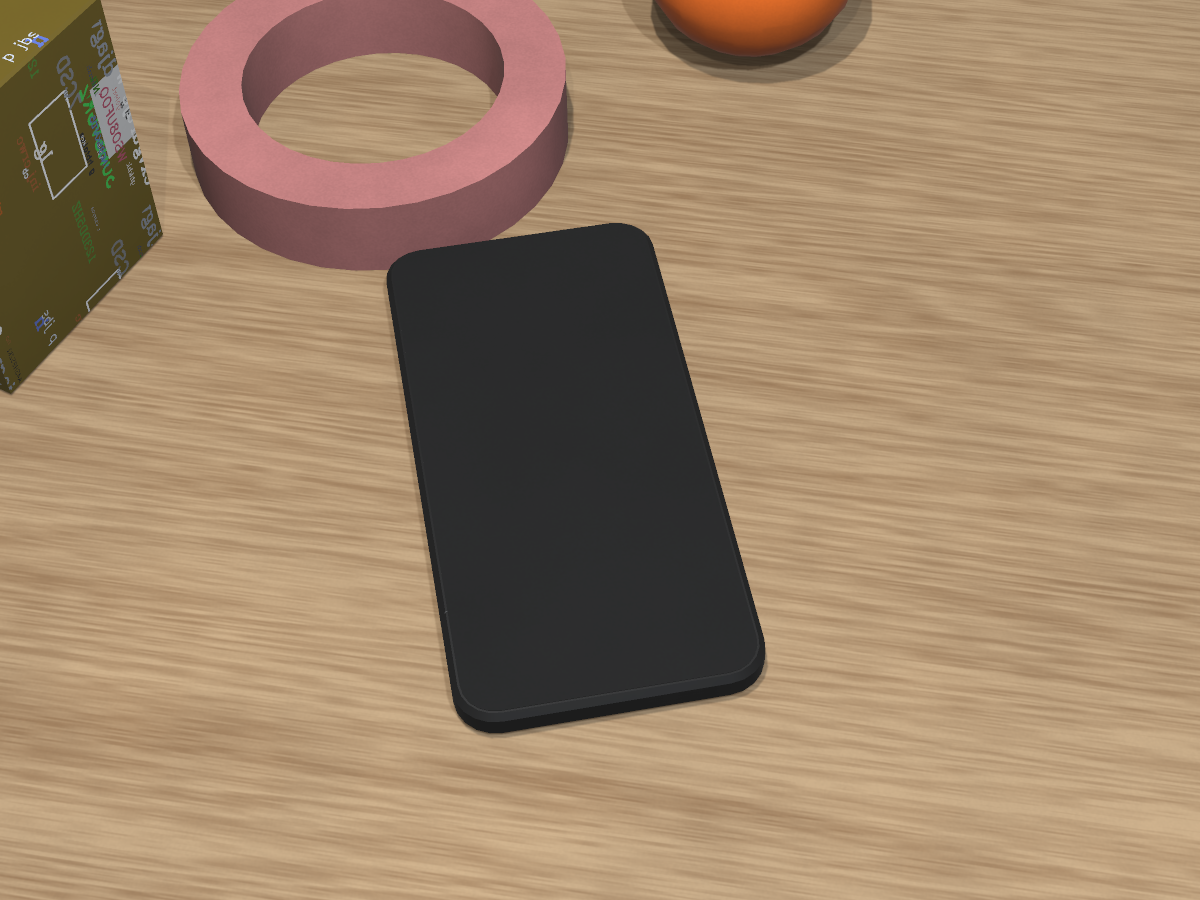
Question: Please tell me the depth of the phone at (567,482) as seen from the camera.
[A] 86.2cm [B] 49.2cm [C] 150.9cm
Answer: B

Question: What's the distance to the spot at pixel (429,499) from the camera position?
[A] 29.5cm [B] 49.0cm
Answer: B

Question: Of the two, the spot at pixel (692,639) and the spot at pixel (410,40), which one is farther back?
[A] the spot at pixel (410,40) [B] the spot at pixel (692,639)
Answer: A

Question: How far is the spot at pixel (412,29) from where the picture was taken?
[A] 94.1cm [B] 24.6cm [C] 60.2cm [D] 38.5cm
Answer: C

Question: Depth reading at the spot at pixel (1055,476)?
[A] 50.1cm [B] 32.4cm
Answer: A

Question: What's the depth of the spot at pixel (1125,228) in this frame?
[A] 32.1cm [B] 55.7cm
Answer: B

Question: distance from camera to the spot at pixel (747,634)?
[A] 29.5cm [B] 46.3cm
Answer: B

